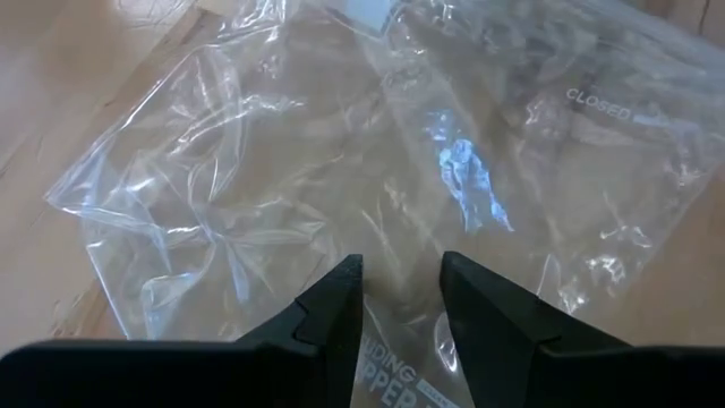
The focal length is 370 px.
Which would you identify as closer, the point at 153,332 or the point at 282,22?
the point at 153,332

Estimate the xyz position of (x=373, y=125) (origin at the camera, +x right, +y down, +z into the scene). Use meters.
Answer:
(0.003, -0.028, 0.127)

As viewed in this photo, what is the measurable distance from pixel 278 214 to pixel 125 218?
53 mm

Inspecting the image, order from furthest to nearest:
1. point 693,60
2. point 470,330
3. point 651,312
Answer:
1. point 693,60
2. point 651,312
3. point 470,330

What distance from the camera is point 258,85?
135 millimetres

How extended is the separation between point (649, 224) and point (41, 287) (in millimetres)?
193

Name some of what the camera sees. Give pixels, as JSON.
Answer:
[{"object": "clear plastic bag", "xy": [340, 170]}]

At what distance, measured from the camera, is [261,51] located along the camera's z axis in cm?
14.0

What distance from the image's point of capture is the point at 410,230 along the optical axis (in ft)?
0.378

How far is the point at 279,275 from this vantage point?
114mm

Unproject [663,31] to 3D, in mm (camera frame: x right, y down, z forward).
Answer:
(107, -63, 130)

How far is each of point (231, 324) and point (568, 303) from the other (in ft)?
0.327

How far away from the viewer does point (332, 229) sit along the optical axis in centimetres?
11.8

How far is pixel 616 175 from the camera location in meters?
0.116

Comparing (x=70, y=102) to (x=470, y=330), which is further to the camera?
(x=70, y=102)

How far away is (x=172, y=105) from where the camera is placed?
13.6cm

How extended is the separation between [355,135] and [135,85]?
0.089m

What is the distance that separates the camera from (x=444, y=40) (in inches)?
5.36
